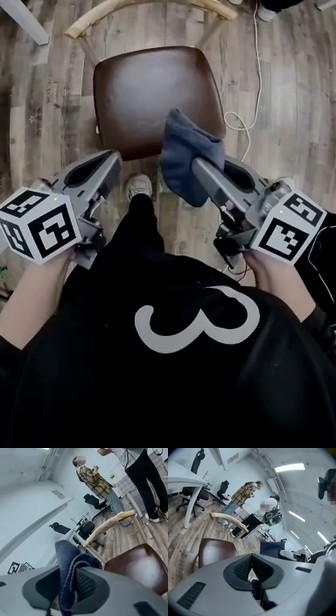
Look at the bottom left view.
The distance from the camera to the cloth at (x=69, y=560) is 0.08 m.
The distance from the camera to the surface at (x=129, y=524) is 1.23 m.
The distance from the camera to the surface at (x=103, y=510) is 2.89 m.
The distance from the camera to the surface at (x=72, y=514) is 2.52 m.
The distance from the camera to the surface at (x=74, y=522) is 2.40 m.
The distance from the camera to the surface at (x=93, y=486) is 1.01 m.
